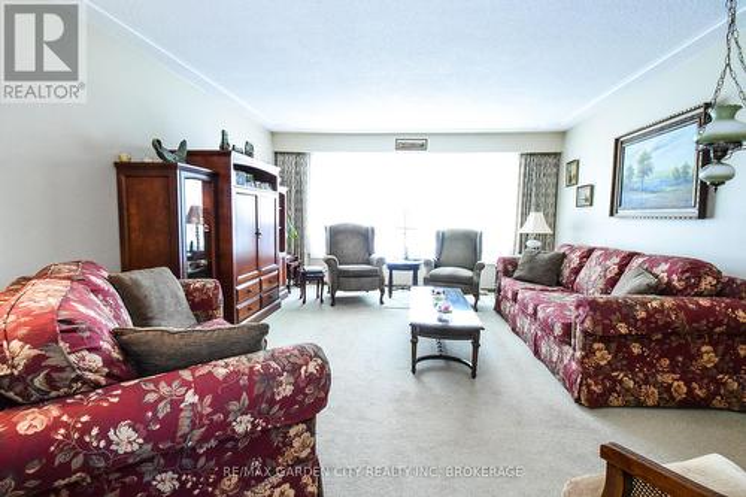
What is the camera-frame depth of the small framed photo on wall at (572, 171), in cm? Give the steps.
Edges: (572, 159), (572, 186)
Real size parallel to the image plane ~ 36.4 cm
Apparent size = 186 - 159 = 27 px
Focal length ~ 360 px
Distance = focal length * real size / apparent size = 360 * 36.4 / 27 = 485.3 cm
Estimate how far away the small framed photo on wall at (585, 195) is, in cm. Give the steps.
Edges: (585, 184), (585, 207)
Real size parallel to the image plane ~ 29.0 cm
Apparent size = 207 - 184 = 23 px
Distance = focal length * real size / apparent size = 360 * 29.0 / 23 = 453.9 cm
